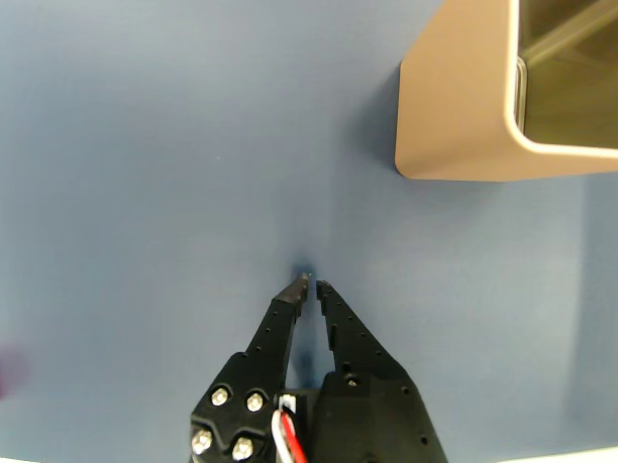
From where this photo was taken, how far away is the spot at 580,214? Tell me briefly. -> That's 0.172 m.
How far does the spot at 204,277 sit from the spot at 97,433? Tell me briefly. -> approx 0.133 m
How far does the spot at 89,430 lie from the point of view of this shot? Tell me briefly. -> It's roughly 0.164 m from the lens.
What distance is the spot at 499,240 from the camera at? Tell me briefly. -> Its depth is about 0.169 m.
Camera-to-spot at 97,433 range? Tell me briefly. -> That's 0.164 m.
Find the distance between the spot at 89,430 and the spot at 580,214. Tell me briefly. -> Looks like 0.367 m.
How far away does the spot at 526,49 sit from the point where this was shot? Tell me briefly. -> It's roughly 0.155 m from the lens.
